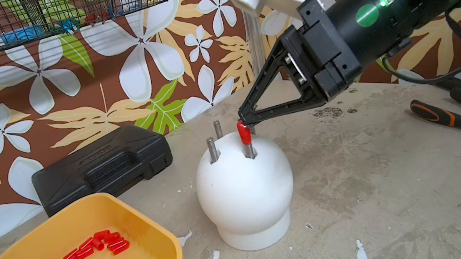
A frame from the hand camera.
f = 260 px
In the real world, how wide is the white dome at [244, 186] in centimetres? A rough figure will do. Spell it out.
eleven centimetres

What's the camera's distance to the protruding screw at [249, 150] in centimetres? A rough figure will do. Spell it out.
twenty-eight centimetres

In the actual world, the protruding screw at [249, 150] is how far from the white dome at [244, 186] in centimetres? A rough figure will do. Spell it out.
four centimetres

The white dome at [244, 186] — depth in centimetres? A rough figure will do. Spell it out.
twenty-seven centimetres

